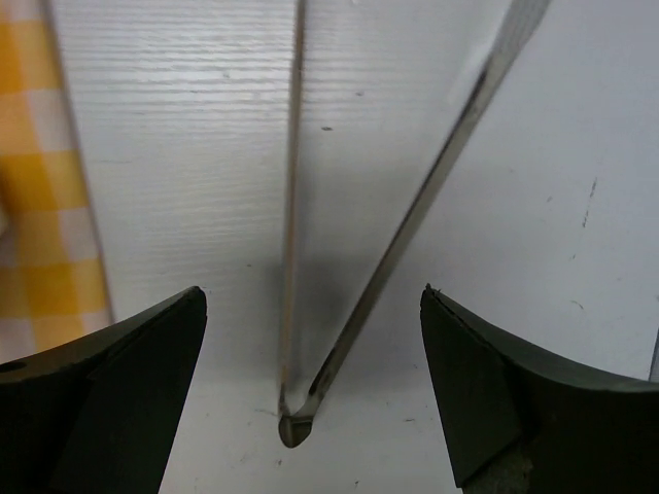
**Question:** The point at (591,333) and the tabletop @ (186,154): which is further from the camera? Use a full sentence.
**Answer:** When the point at (591,333) and the tabletop @ (186,154) are compared by camera distance, the farther is the point at (591,333).

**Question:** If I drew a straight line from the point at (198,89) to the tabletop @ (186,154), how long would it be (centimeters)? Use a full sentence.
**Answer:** The estimated distance from the tabletop @ (186,154) to the point at (198,89) is 3.0 centimeters.

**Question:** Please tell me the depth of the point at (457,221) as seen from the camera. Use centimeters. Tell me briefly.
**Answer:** The depth of the point at (457,221) is 20.7 centimeters.

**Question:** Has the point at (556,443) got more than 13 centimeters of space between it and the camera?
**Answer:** No.

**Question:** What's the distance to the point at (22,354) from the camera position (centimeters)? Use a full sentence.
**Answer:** Measured from the camera, the point at (22,354) is 20.6 centimeters away.

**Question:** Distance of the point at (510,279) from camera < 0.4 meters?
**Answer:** Yes.

